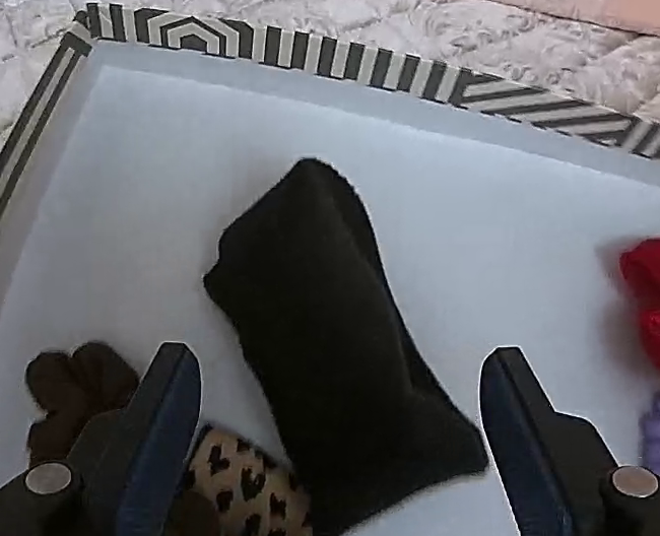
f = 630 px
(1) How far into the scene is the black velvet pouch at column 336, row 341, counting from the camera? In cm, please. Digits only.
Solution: 16.4
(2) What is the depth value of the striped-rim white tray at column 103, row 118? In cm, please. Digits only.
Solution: 22.9
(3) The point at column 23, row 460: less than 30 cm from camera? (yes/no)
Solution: yes
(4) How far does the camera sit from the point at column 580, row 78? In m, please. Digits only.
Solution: 0.283
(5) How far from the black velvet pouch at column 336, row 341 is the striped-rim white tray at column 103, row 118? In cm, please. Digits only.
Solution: 13.5
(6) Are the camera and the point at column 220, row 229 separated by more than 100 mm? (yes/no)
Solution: yes
